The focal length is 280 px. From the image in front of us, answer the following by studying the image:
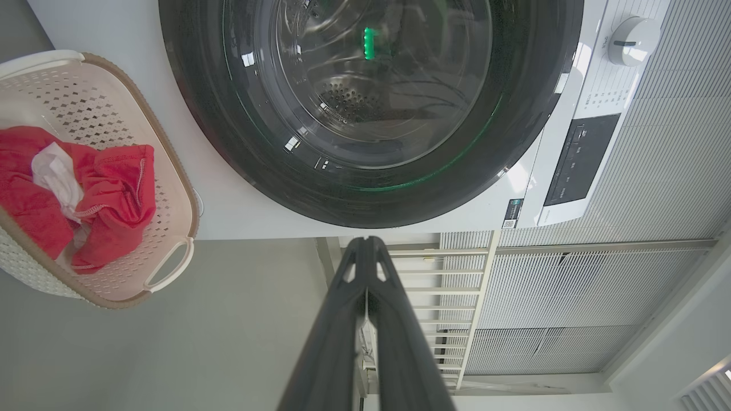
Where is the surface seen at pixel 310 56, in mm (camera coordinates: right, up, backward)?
(-77, 203, -390)

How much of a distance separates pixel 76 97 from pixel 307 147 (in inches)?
12.21

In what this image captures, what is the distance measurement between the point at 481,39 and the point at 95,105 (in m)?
0.512

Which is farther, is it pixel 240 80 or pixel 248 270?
pixel 248 270

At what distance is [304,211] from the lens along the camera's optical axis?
0.431m

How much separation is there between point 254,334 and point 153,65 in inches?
32.95

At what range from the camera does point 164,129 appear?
1.357ft

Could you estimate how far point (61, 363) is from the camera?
1.186 ft

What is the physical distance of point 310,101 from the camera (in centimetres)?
41.6

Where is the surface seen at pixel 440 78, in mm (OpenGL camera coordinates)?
(98, 158, -360)

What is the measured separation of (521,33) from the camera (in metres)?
0.304

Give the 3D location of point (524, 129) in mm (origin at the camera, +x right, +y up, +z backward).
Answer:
(205, 91, -354)

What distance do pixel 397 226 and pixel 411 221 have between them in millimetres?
24

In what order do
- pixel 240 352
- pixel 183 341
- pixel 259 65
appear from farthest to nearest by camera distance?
pixel 240 352 → pixel 183 341 → pixel 259 65

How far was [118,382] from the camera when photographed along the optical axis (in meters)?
0.443

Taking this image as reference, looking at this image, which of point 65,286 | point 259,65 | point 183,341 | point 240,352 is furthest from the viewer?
point 240,352

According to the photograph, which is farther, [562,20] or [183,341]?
[183,341]

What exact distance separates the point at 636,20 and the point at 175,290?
880 millimetres

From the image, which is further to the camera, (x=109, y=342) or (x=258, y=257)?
(x=258, y=257)

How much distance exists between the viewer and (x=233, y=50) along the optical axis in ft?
1.095

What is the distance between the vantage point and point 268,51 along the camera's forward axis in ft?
1.229

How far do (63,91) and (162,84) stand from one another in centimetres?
11.4

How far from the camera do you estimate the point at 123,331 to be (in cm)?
46.1
